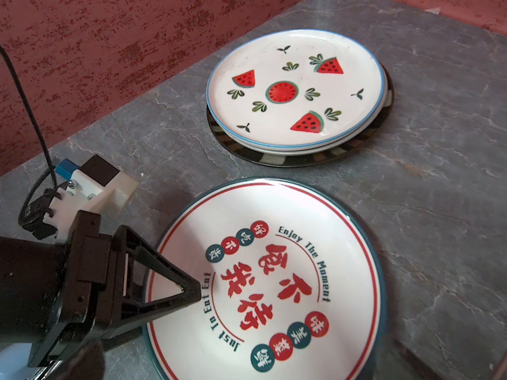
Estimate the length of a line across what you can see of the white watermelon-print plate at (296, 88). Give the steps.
Physical size ≈ 20.4 cm
Edge pixels: (209, 109), (383, 71)
Size in the image = sqrt((383 - 209)^2 + (109 - 71)^2) = 178 px
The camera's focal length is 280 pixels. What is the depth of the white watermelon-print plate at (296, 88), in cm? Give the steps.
Depth = focal length * physical size / size in the image = 280 * 20.4 / 178 = 32.1 cm
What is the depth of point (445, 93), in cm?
33.5
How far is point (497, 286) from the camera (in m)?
0.219
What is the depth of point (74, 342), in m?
0.161
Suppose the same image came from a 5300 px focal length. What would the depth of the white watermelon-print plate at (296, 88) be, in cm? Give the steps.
Depth = focal length * physical size / size in the image = 5300 * 20.4 / 178 = 607.4 cm
